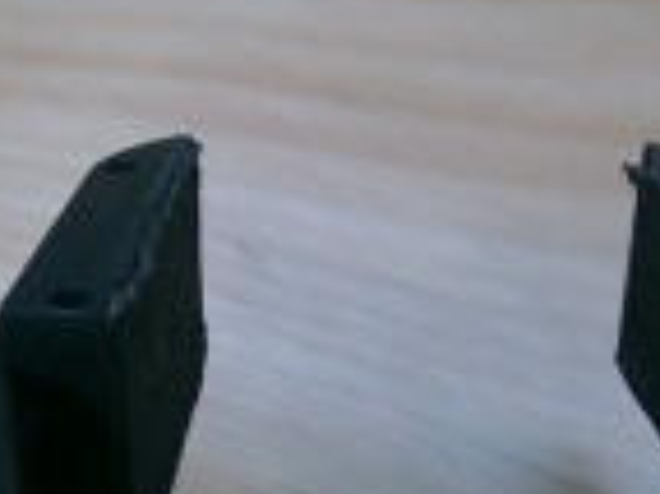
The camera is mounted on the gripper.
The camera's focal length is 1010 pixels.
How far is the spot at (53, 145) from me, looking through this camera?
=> 15.9 centimetres.
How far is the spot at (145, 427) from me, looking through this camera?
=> 8.1 centimetres.
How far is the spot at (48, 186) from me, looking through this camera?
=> 15.5 centimetres.
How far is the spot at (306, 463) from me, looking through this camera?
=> 13.0 centimetres.
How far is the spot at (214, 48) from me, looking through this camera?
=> 16.7 centimetres.
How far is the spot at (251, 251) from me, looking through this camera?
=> 14.6 centimetres.
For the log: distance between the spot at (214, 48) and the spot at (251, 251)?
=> 4.1 centimetres.
